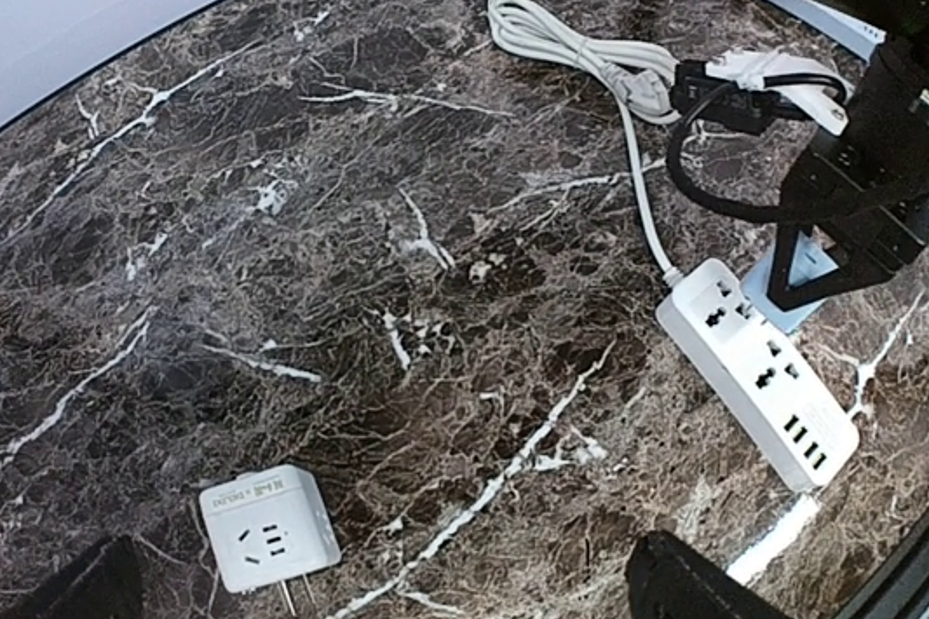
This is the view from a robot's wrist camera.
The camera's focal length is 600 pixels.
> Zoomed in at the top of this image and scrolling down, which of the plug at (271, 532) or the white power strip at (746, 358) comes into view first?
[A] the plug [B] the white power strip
[B]
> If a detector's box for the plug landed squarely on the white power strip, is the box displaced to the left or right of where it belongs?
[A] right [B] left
[A]
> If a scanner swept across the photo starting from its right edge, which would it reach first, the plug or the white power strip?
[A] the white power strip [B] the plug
[A]
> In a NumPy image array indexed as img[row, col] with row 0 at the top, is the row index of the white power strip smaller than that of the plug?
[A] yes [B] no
[A]
